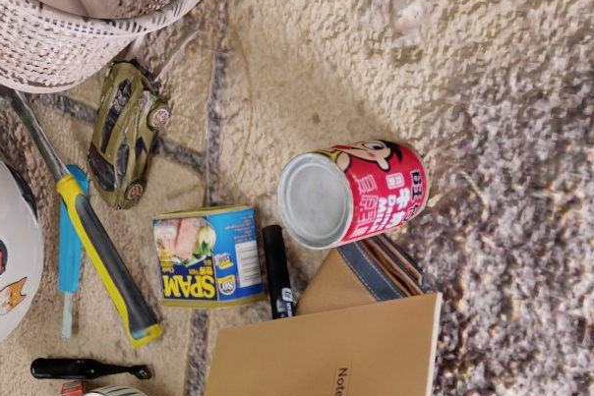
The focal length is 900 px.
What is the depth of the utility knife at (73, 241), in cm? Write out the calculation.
Opposite edges: (76, 166), (62, 337)
Physical size parallel to the image plane: about 18.8 cm
Size in the image = sqrt((76 - 62)^2 + (337 - 166)^2) = 172 px
Depth = focal length * physical size / size in the image = 900 * 18.8 / 172 = 98.4 cm
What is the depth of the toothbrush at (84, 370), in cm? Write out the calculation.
Opposite edges: (30, 369), (151, 369)
Physical size parallel to the image plane: about 13.4 cm
Size in the image = 151 - 30 = 121 px
Depth = focal length * physical size / size in the image = 900 * 13.4 / 121 = 99.7 cm
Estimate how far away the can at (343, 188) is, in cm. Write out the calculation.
Opposite edges: (279, 210), (426, 173)
Physical size parallel to the image plane: about 10.5 cm
Size in the image = sqrt((426 - 279)^2 + (210 - 173)^2) = 152 px
Depth = focal length * physical size / size in the image = 900 * 10.5 / 152 = 62.2 cm
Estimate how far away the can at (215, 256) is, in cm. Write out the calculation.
Opposite edges: (158, 264), (260, 251)
Physical size parallel to the image plane: about 8.9 cm
Size in the image = sqrt((260 - 158)^2 + (264 - 251)^2) = 103 px
Depth = focal length * physical size / size in the image = 900 * 8.9 / 103 = 77.8 cm
